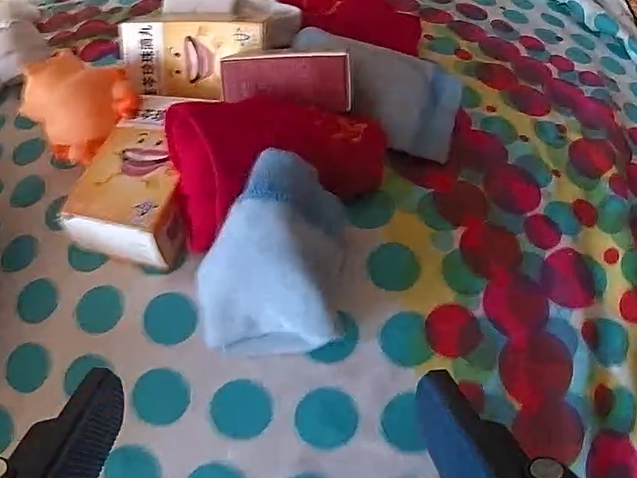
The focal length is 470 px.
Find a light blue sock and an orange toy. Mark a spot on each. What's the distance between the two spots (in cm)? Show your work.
Light blue sock: pixel (268, 276), depth ≈ 15.8 cm
Orange toy: pixel (78, 101), depth ≈ 22.2 cm
Gap across the image ≈ 13.1 cm
Depth gap = 22.2 − 15.8 = 6.4 cm
Distance = √(gap across the image² + depth gap²) = √(13.1² + 6.4²) = 14.6 cm
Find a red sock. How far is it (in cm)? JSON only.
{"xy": [218, 142], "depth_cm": 17.6}
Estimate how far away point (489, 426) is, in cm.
8.3
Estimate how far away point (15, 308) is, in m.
0.206
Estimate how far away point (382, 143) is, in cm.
21.8
